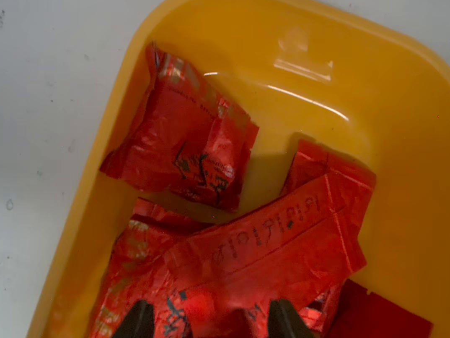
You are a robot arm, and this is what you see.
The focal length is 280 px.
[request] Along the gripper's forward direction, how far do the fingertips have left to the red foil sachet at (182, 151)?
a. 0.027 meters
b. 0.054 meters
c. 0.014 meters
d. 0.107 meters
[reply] b.
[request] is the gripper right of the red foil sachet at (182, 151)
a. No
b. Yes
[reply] b.
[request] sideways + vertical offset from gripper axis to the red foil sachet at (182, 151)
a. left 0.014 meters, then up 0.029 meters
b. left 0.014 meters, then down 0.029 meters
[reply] a.
